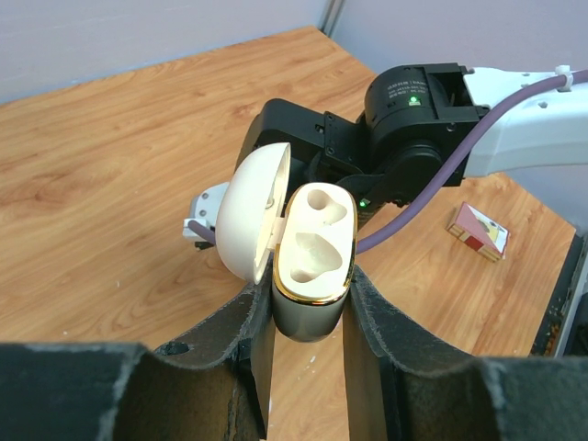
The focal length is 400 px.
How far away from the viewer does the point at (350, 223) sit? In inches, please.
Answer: 4.8
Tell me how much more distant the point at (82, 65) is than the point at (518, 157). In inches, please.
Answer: 12.0
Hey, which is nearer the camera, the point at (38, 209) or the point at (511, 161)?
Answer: point at (511, 161)
